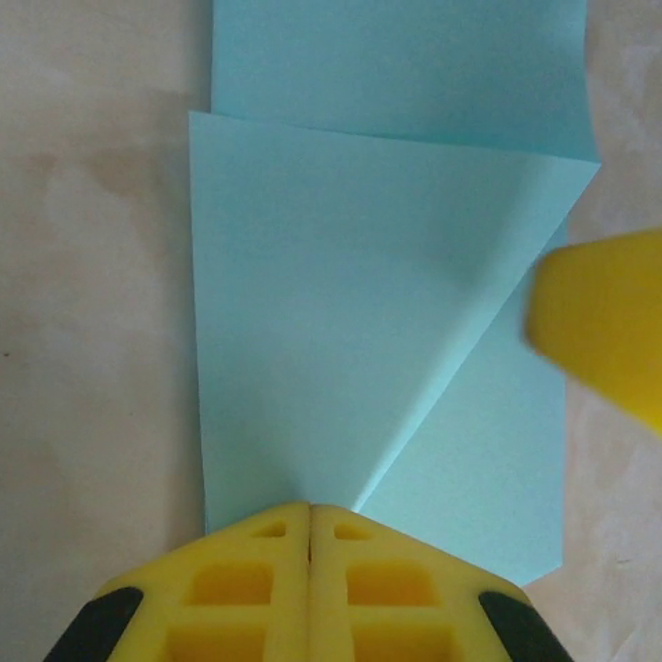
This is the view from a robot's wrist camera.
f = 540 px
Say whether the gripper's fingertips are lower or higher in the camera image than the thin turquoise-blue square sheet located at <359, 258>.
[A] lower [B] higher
A
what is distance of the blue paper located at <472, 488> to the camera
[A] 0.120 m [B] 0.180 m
A
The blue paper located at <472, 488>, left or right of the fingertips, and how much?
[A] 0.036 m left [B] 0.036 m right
B
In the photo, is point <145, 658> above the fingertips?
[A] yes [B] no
B
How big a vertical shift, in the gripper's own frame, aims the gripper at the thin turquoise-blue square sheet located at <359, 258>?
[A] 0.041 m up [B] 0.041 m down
A
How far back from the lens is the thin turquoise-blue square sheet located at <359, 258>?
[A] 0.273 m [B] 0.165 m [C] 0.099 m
C
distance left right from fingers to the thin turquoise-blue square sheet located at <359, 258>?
0.009 m right.
